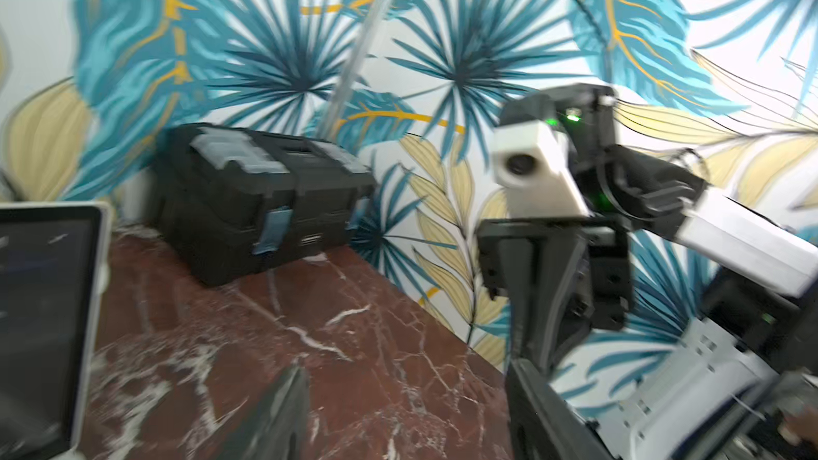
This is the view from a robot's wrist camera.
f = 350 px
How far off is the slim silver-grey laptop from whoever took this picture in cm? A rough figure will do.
Around 24 centimetres.
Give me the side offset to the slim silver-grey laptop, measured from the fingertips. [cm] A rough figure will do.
Left by 27 centimetres.
